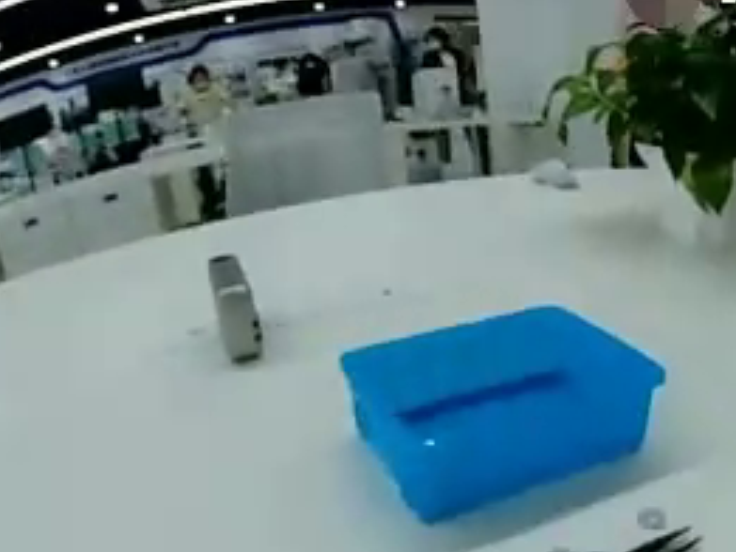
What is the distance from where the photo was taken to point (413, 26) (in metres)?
5.223

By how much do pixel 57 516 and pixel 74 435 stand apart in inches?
4.14

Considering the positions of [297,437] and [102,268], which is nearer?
[297,437]

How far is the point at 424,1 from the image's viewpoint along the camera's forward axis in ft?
16.935

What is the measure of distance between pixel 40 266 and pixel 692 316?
249.2 centimetres

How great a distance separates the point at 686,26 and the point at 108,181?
2.246m

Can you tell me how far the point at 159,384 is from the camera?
1.585 feet

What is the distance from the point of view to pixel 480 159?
369.9 cm

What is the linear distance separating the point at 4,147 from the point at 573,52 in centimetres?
404.4

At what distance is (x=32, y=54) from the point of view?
4.533 m

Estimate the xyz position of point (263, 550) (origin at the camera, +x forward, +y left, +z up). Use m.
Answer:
(0.283, 0.054, -0.142)

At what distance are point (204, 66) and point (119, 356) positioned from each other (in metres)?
4.871

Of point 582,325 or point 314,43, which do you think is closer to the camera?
point 582,325

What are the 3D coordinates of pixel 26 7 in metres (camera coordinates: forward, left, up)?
(3.979, 2.650, 2.391)

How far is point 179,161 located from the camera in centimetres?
252.2

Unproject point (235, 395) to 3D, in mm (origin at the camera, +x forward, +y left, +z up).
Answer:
(447, 102, -91)

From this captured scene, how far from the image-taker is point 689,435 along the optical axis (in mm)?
335

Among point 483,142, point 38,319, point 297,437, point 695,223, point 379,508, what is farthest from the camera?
point 483,142

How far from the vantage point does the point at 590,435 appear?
30.7 cm

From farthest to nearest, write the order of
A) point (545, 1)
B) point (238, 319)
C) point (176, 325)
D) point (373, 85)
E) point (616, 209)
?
point (373, 85) > point (545, 1) > point (616, 209) > point (176, 325) > point (238, 319)

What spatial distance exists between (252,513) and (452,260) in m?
0.449

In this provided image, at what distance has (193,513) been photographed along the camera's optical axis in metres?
0.315

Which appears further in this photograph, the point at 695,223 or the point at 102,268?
the point at 102,268
